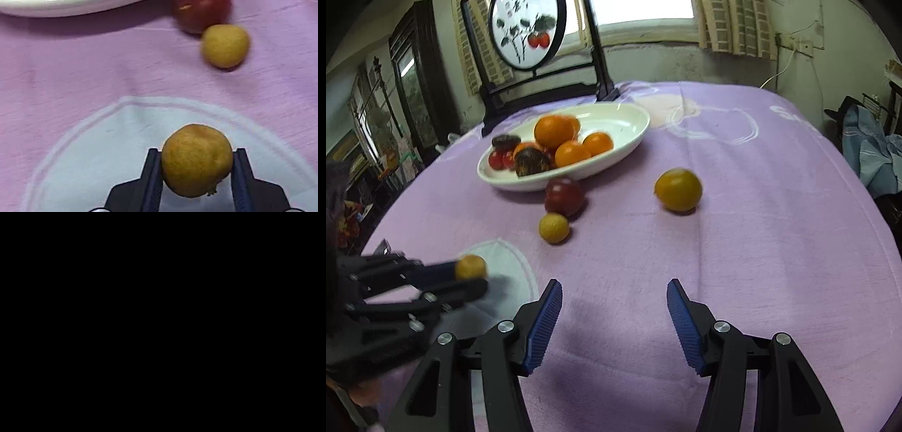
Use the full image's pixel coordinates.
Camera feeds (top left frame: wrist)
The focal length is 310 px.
Prompt: Estimate the camera's range to the small yellow-brown fruit located at x=196, y=160. (in m) Round it.
Response: 0.11

